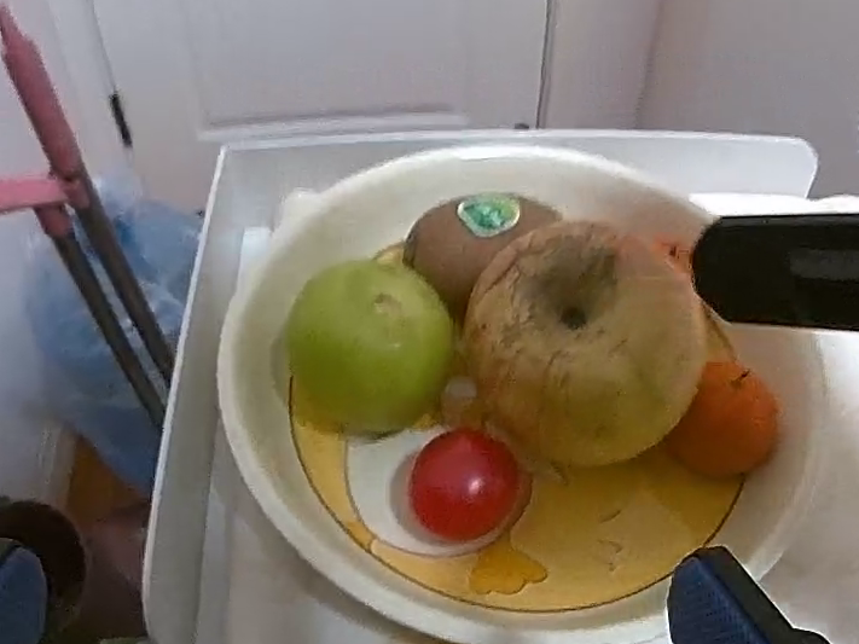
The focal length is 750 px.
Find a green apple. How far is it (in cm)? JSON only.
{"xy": [367, 335], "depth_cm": 21.1}
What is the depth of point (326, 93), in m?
1.237
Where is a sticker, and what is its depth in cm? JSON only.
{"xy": [488, 215], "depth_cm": 24.9}
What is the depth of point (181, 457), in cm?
21.1
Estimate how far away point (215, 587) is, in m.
0.212
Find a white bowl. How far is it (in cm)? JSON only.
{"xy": [367, 209], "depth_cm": 28.0}
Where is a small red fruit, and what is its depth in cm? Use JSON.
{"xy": [462, 471], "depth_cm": 20.4}
